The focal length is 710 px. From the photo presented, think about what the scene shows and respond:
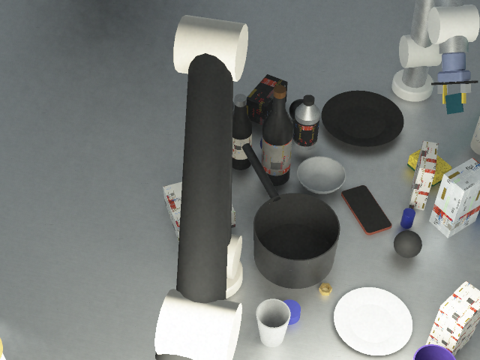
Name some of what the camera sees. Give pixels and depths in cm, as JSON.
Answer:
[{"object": "pot", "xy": [292, 235], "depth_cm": 176.8}, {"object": "tile", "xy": [454, 103], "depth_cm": 180.5}]

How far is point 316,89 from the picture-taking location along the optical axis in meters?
2.140

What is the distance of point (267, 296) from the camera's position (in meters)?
1.654

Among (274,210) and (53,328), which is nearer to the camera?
(53,328)

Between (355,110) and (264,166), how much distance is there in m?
0.387

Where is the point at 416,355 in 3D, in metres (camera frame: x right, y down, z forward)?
(0.359, 0.358, 1.453)

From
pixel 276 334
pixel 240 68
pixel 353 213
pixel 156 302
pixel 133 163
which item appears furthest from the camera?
pixel 133 163

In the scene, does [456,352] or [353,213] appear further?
[353,213]

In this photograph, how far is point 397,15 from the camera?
2391 mm

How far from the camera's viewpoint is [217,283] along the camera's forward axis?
1.069 meters

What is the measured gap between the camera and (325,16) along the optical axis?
238.6 centimetres

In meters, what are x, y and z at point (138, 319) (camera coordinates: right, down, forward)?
(-0.229, 0.316, 1.613)

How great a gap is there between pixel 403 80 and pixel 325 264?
0.732 metres

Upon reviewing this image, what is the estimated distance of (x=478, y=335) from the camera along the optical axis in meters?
1.585

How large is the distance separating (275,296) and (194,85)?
0.655 m

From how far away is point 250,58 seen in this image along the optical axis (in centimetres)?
224.0

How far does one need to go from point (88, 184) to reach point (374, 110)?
840mm

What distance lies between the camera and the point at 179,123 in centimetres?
204.3
